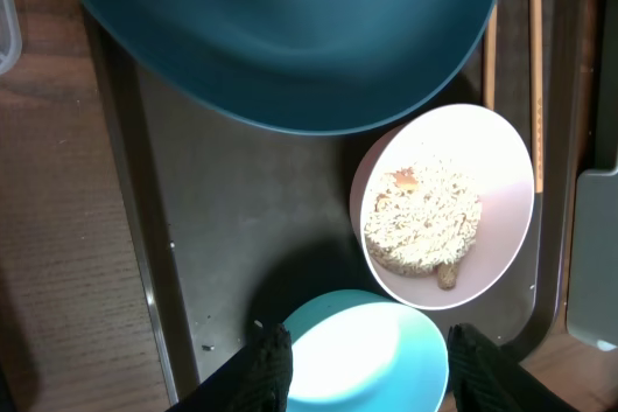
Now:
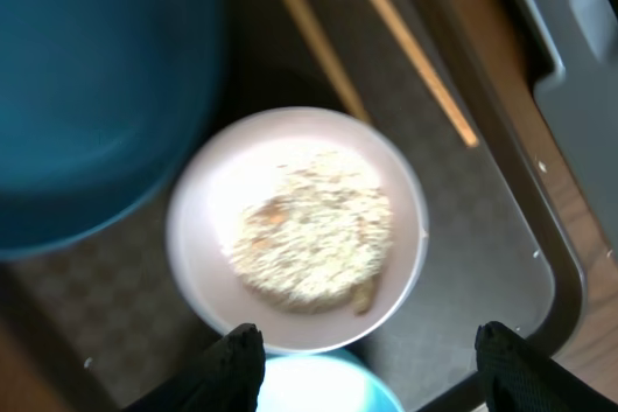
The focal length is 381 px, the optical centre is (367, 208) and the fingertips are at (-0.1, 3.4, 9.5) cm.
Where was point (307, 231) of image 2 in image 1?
[426, 206]
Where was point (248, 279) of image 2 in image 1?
[364, 226]
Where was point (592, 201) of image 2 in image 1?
[576, 263]
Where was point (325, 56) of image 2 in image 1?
[489, 76]
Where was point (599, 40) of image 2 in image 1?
out of view
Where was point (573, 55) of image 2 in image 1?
out of view
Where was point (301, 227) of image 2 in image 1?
[423, 201]
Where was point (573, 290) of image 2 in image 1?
[544, 320]
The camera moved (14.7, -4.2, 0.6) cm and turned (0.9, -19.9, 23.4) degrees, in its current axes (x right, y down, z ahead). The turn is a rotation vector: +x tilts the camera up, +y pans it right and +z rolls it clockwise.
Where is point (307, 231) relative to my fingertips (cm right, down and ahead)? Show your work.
Same point in image 1: (426, 206)
Lens distortion: small
Corrected for the turn = (426, 206) rotated by (-0.9, 19.9, -23.4) degrees = (566, 157)
Shift in x = 566 − 307 = 259 px
Pixels from centre = 566 − 367 = 199 px
Depth = (focal length × move right − pixels from centre × move ahead) ÷ shift = (381 × 14.7 − 199 × 0.6) ÷ 259 = (5600.7 − 119.4) ÷ 259 = 5481.3 ÷ 259 = 21.2 cm
Right of the camera = (x − centre x) × depth ÷ focal length = (307 − 367) × 21.2 ÷ 381 = -3.3 cm
Down from the camera = (y − centre y) × depth ÷ focal length = (231 − 208) × 21.2 ÷ 381 = 1.3 cm
From the fingertips = (right, down, depth) − fingertips = (-3.3, 1.3, 21.2) − (-0.1, 3.4, 9.5) = (-3.2, -2.1, 11.7) cm
Between the fingers? no
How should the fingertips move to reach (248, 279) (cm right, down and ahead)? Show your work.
Same point in image 1: (364, 226)
Lens distortion: small
Corrected for the turn = (364, 226) rotated by (-0.9, 19.9, -23.4) degrees = (507, 205)
Shift in x = 507 − 248 = 259 px
Pixels from centre = 507 − 367 = 140 px
Depth = (focal length × move right − pixels from centre × move ahead) ÷ shift = (381 × 14.7 − 140 × 0.6) ÷ 259 = (5600.7 − 84) ÷ 259 = 5516.7 ÷ 259 = 21.3 cm
Right of the camera = (x − centre x) × depth ÷ focal length = (248 − 367) × 21.3 ÷ 381 = -6.7 cm
Down from the camera = (y − centre y) × depth ÷ focal length = (279 − 208) × 21.3 ÷ 381 = 4.0 cm
From the fingertips = (right, down, depth) − fingertips = (-6.7, 4.0, 21.3) − (-0.1, 3.4, 9.5) = (-6.6, 0.6, 11.8) cm
Between the fingers? no
